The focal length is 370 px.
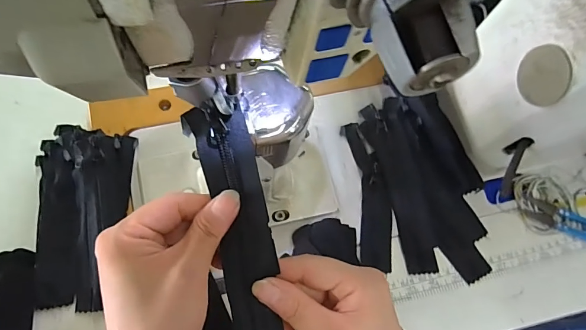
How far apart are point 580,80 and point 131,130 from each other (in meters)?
0.406

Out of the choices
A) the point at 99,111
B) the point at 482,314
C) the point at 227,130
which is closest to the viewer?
the point at 227,130

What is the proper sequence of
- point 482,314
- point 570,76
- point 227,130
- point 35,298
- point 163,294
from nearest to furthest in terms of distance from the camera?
point 163,294
point 227,130
point 570,76
point 35,298
point 482,314

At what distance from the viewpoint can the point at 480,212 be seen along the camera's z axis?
41.1 centimetres

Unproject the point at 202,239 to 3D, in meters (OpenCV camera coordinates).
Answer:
(-0.055, 0.044, 0.211)

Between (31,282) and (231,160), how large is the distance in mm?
264

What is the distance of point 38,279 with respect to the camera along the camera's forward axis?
1.077 feet

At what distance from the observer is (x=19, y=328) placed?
30.9cm

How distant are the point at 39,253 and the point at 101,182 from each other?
9.2 centimetres

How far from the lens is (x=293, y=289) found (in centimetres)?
22.4

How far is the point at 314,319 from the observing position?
0.709ft

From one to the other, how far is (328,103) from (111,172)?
0.819 feet

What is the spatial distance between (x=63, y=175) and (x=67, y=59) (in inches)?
13.03

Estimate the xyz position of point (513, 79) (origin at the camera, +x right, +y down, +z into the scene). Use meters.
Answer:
(0.190, -0.073, 0.343)

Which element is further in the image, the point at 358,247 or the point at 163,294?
the point at 358,247

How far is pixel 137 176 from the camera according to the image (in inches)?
14.97

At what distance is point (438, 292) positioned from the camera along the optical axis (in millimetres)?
370

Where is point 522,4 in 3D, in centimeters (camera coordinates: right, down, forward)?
(18.4, -12.9, 32.5)

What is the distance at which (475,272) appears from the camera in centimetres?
38.0

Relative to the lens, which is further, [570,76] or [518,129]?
[518,129]

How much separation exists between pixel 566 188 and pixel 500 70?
182 millimetres

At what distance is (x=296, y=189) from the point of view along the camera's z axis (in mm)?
388

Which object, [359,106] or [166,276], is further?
[359,106]
